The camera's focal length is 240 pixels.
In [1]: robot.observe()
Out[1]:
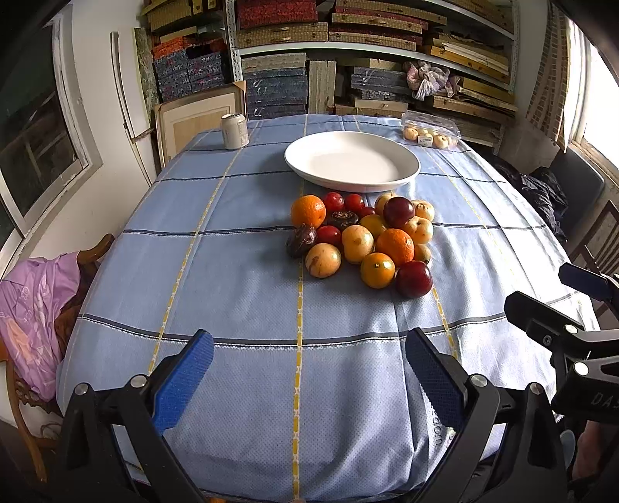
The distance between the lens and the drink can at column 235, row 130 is 48.9 cm.
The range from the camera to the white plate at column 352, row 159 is 45.1 cm.
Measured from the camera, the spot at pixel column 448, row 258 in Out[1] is 28.3 cm away.
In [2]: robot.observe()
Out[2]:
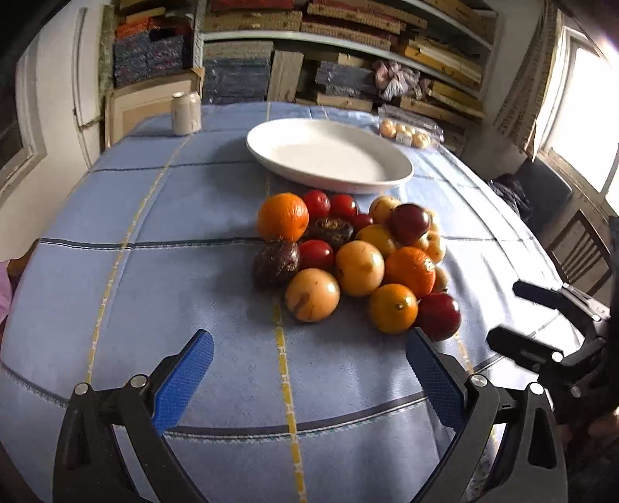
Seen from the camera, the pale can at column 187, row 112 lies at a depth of 34.7 cm.
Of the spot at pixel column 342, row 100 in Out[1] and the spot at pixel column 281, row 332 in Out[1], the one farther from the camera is the spot at pixel column 342, row 100 in Out[1].
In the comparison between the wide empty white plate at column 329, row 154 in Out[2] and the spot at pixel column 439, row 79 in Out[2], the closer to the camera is the wide empty white plate at column 329, row 154 in Out[2].
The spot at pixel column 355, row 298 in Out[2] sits 19.4 cm from the camera.
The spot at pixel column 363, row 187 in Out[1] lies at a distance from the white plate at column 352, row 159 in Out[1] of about 14.9 cm.
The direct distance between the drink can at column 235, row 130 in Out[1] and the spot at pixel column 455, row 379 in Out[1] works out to 60.4 cm.
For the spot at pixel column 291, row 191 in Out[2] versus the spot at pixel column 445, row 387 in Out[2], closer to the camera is the spot at pixel column 445, row 387 in Out[2].
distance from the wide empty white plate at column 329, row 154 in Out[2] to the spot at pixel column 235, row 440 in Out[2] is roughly 39.1 cm
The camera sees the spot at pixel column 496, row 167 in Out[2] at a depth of 117.6 cm.
